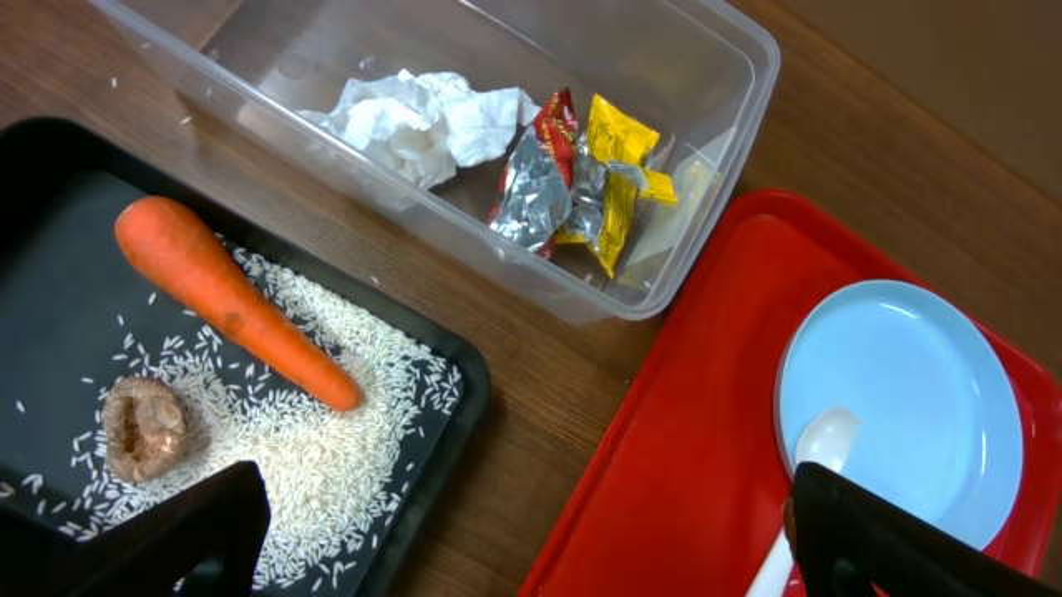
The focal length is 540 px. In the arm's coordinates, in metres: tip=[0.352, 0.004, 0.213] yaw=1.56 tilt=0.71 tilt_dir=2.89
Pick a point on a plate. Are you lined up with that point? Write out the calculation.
Plate: pixel (890, 357)
Spot straight below the gripper: (450, 444)
Offset right in the image ≈ 0.303 m
Offset up in the image ≈ 0.059 m
Image right, in the arm's axes = (cos(yaw), sin(yaw)) = (cos(1.56), sin(1.56)) = (0.011, 1.000)
Image up, in the arm's axes = (-sin(yaw), cos(yaw)) = (-1.000, 0.011)
Move = offset right × image right + offset up × image up = 0.303 × (0.011, 1.000) + 0.059 × (-1.000, 0.011) = (-0.056, 0.304) m
Target = tip + move = (0.352, 0.004) + (-0.056, 0.304) = (0.296, 0.308) m
Length of the move = √((-0.056)² + 0.304²) = 0.309 m
Lined up (within 0.02 m)? 0.309 ≥ 0.02, so no
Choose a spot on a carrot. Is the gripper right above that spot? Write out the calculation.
Carrot: pixel (171, 247)
Spot straight below the gripper: (450, 444)
Offset right in the image ≈ -0.142 m
Offset up in the image ≈ 0.094 m
Image right, in the arm's axes = (cos(yaw), sin(yaw)) = (cos(1.56), sin(1.56)) = (0.011, 1.000)
Image up, in the arm's axes = (-sin(yaw), cos(yaw)) = (-1.000, 0.011)
Move = offset right × image right + offset up × image up = -0.142 × (0.011, 1.000) + 0.094 × (-1.000, 0.011) = (-0.096, -0.141) m
Target = tip + move = (0.352, 0.004) + (-0.096, -0.141) = (0.256, -0.137) m
Length of the move = √((-0.096)² + (-0.141)²) = 0.171 m
Lined up (within 0.02 m)? 0.171 ≥ 0.02, so no
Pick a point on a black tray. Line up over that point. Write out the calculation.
Black tray: pixel (75, 179)
Spot straight below the gripper: (450, 444)
Offset right in the image ≈ -0.211 m
Offset up in the image ≈ 0.140 m
Image right, in the arm's axes = (cos(yaw), sin(yaw)) = (cos(1.56), sin(1.56)) = (0.011, 1.000)
Image up, in the arm's axes = (-sin(yaw), cos(yaw)) = (-1.000, 0.011)
Move = offset right × image right + offset up × image up = -0.211 × (0.011, 1.000) + 0.140 × (-1.000, 0.011) = (-0.142, -0.209) m
Target = tip + move = (0.352, 0.004) + (-0.142, -0.209) = (0.210, -0.205) m
Length of the move = √((-0.142)² + (-0.209)²) = 0.253 m
Lined up to begin with (within 0.02 m)? 0.253 ≥ 0.02, so no
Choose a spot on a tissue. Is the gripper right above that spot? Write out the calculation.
Tissue: pixel (425, 125)
Spot straight below the gripper: (450, 444)
Offset right in the image ≈ -0.023 m
Offset up in the image ≈ 0.166 m
Image right, in the arm's axes = (cos(yaw), sin(yaw)) = (cos(1.56), sin(1.56)) = (0.011, 1.000)
Image up, in the arm's axes = (-sin(yaw), cos(yaw)) = (-1.000, 0.011)
Move = offset right × image right + offset up × image up = -0.023 × (0.011, 1.000) + 0.166 × (-1.000, 0.011) = (-0.166, -0.021) m
Target = tip + move = (0.352, 0.004) + (-0.166, -0.021) = (0.186, -0.017) m
Length of the move = √((-0.166)² + (-0.021)²) = 0.167 m
Lined up (within 0.02 m)? 0.167 ≥ 0.02, so no
